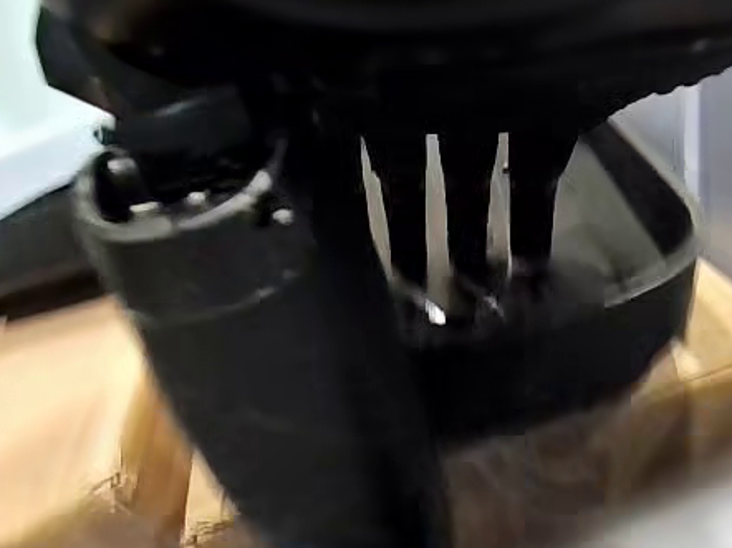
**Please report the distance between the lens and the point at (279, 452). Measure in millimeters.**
Around 76 mm

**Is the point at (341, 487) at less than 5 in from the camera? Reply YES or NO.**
YES

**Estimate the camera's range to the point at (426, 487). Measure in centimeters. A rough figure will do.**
Around 9 cm

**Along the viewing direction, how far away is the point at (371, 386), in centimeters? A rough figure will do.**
Around 7 cm

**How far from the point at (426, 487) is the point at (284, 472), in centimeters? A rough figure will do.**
Around 3 cm

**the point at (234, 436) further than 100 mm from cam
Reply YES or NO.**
NO

